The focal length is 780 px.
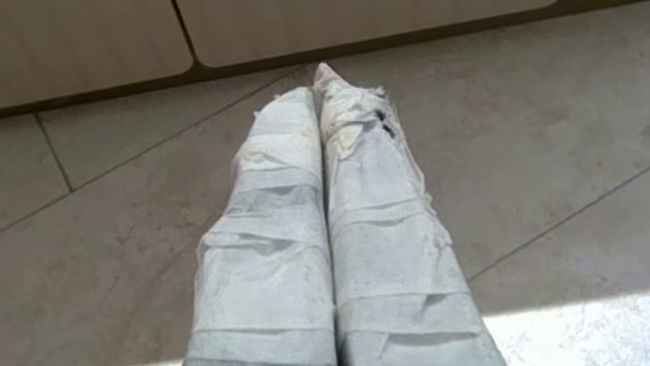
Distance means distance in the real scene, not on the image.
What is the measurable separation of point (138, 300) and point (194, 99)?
26.3 centimetres

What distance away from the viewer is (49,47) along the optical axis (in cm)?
82.7

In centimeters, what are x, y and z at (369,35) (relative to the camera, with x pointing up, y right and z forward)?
(16.9, 5.0, 88.2)

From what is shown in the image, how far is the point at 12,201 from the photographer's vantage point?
887mm

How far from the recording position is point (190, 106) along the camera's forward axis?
93.0 centimetres

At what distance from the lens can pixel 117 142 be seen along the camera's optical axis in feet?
3.00

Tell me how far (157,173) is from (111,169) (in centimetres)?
5.9

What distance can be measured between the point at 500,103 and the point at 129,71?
0.42 meters

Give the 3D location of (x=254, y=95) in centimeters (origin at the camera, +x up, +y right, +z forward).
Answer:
(10.8, -8.7, 93.5)

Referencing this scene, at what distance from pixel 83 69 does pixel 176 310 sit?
29.8cm

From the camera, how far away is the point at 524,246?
2.572ft

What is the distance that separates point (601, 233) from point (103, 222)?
522mm

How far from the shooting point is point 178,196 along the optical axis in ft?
2.83

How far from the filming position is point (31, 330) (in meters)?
0.80

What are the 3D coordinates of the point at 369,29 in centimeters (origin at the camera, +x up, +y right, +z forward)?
(17.4, 4.9, 87.4)

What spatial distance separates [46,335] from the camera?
2.605ft

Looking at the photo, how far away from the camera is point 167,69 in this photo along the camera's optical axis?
0.88 m
